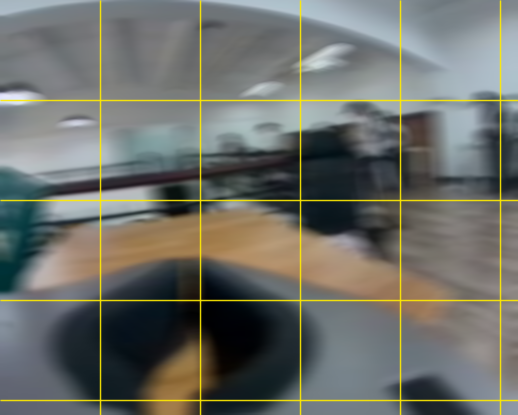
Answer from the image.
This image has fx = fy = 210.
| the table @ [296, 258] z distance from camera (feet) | 2.2 |
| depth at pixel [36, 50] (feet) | 6.0 |
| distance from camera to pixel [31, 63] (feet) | 6.9 |
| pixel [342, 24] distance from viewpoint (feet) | 5.5 |
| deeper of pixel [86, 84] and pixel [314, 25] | pixel [86, 84] |
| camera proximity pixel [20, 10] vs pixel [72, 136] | pixel [20, 10] |
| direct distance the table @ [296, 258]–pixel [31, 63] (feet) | 19.3 |
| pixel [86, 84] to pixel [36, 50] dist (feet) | 7.1 |
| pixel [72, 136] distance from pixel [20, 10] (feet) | 17.9 |
